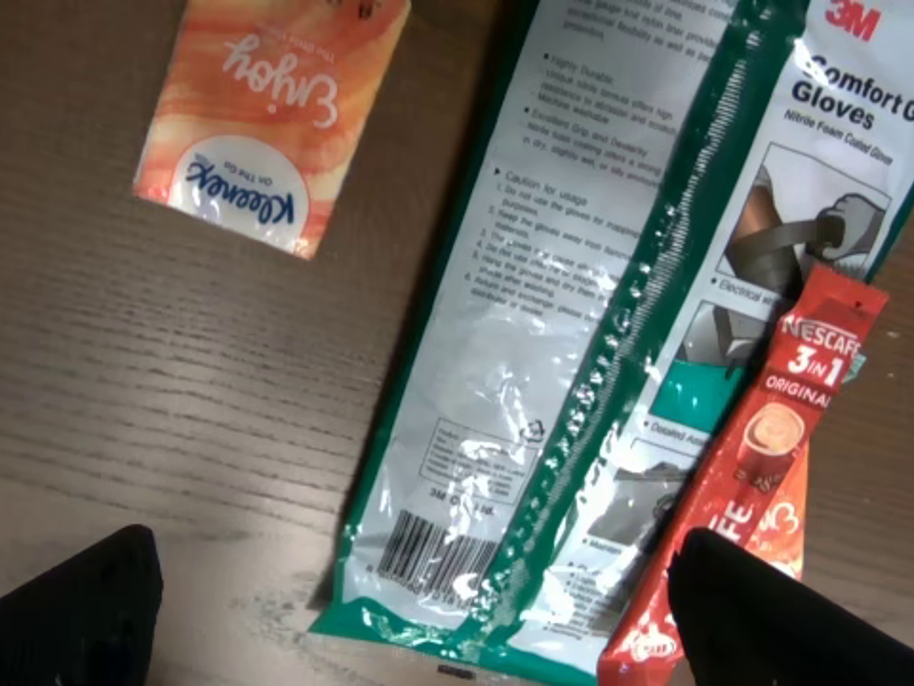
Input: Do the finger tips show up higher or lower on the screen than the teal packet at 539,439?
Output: Lower.
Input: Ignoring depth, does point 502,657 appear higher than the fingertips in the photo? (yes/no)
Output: No.
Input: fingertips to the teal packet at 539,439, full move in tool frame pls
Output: Right 4.3 cm, then down 4.4 cm, then forward 9.6 cm.
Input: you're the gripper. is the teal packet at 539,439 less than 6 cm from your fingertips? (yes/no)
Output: No.
